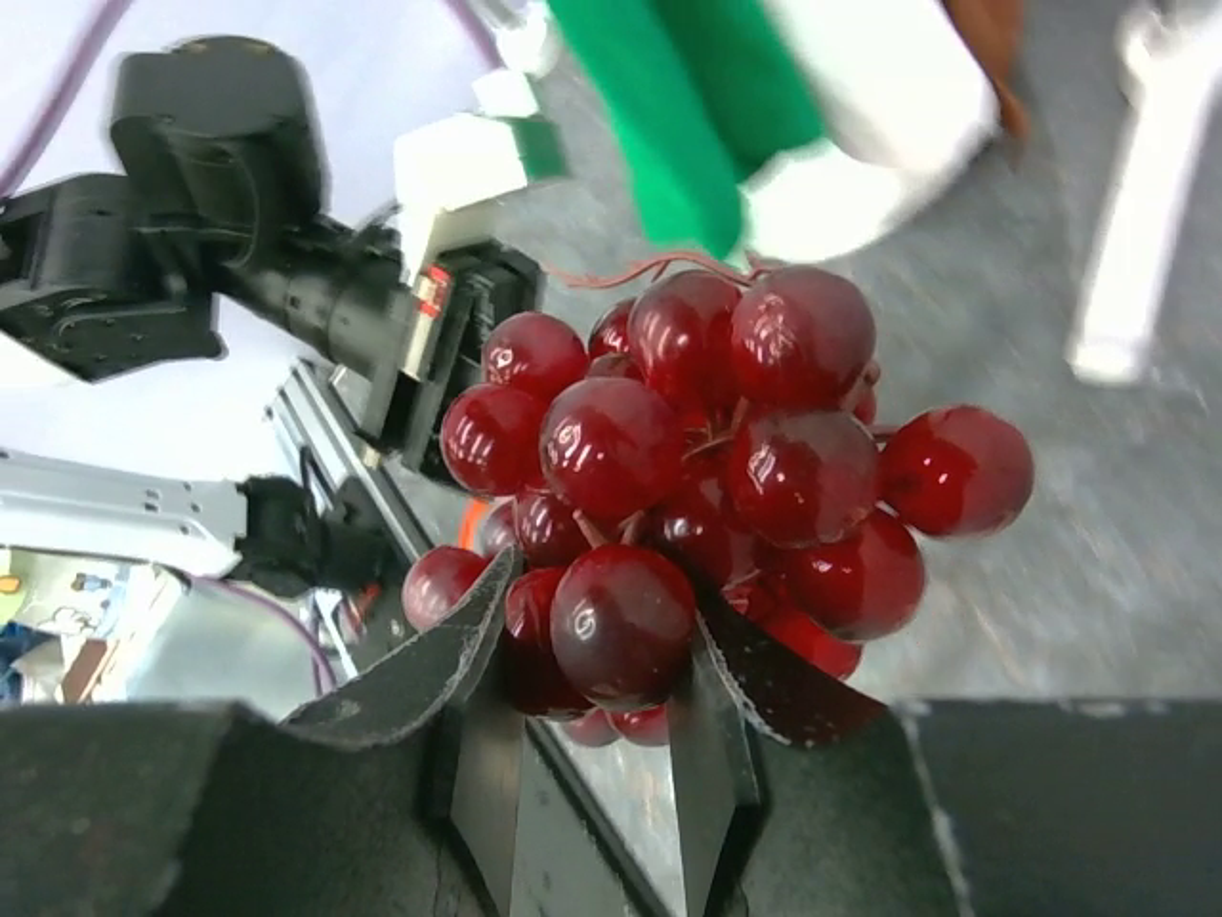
Side to side, the width of the glossy red round fruit near [957, 469] is about 25 mm.
